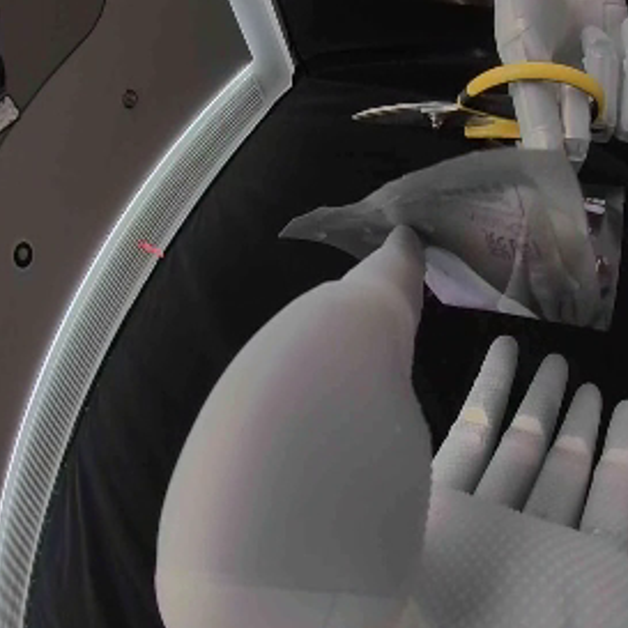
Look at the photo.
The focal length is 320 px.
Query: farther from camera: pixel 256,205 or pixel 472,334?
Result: Pixel 256,205.
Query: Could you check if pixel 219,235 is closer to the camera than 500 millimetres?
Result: No.
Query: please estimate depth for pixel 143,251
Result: Around 1242 millimetres.
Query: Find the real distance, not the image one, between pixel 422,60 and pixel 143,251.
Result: Around 1312 millimetres.
